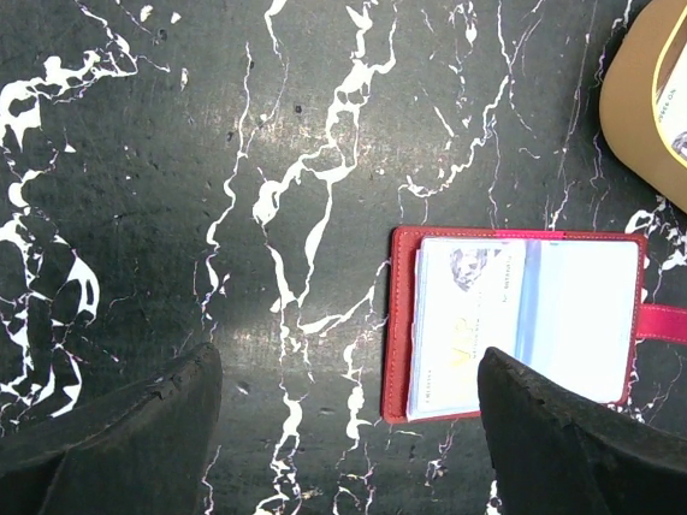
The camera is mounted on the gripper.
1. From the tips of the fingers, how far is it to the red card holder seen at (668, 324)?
That's about 251 millimeters.
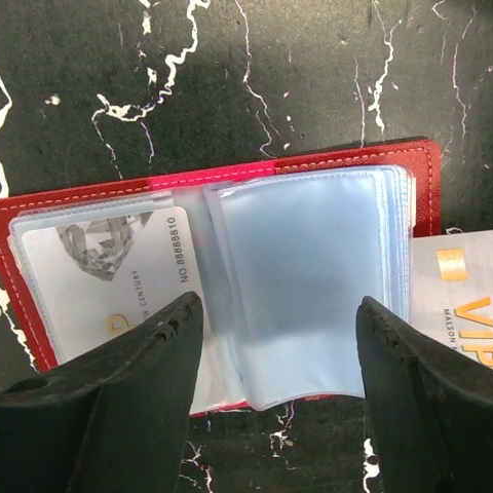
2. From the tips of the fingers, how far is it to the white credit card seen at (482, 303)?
That's about 68 millimeters.
